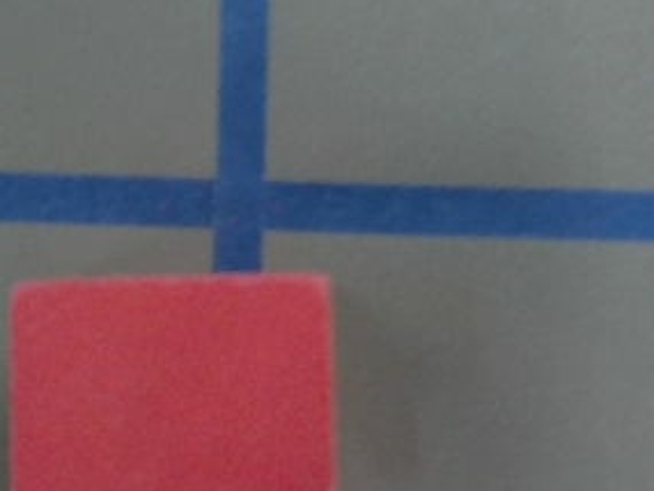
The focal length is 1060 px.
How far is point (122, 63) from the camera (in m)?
0.219
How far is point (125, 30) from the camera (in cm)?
22.0
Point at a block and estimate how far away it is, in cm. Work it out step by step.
Location: (173, 398)
Edge pixels: (12, 443), (333, 443)
Size in pixels = 333 - 12 = 321 px
Actual size ≈ 5.0 cm
Depth = focal length * actual size / size in pixels = 1060 * 5.0 / 321 = 16.5 cm
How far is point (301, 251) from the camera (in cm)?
21.4
